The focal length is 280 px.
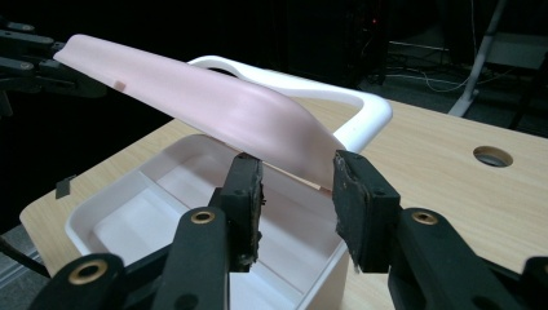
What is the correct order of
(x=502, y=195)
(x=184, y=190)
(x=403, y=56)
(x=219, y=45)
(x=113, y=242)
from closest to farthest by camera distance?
1. (x=113, y=242)
2. (x=184, y=190)
3. (x=502, y=195)
4. (x=219, y=45)
5. (x=403, y=56)

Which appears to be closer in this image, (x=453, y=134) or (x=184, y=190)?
(x=184, y=190)

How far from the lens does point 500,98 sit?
1.55 m

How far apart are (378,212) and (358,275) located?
27.1 centimetres

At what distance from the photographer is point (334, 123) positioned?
52.6cm

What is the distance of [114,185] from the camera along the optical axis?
0.897 ft

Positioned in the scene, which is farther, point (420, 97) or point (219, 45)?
point (420, 97)

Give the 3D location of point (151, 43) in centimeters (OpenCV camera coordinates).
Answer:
(-49.9, -45.7, 114.6)

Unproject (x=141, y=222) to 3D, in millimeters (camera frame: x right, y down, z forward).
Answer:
(-126, 65, 266)

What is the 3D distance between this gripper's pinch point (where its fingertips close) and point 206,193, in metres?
0.20

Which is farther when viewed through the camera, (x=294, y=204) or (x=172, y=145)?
(x=172, y=145)

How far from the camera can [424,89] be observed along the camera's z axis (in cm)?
172.3

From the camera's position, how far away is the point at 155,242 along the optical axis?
9.83 inches

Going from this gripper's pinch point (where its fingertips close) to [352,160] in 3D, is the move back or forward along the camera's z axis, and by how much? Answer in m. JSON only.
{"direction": "back", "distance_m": 0.020}

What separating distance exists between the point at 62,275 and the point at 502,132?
1.902 feet

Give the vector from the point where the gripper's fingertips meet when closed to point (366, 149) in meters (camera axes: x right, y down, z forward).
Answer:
(0.144, -0.016, 0.349)

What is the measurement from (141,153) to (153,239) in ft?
1.04

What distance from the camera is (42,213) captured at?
434mm

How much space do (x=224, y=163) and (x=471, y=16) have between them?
1823 mm

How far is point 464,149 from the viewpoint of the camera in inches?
17.16

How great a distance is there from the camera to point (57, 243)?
1.268 feet

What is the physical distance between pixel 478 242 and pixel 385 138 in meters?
0.21

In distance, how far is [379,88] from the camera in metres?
1.79

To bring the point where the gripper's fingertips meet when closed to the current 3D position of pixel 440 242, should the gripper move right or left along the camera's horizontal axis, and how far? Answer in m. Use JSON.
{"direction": "right", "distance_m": 0.027}

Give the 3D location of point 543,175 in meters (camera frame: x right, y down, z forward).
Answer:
(0.368, 0.028, 0.381)

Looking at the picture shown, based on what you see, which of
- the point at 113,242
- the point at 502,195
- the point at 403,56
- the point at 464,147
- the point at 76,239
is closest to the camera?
the point at 76,239

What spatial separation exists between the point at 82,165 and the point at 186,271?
122.8 centimetres
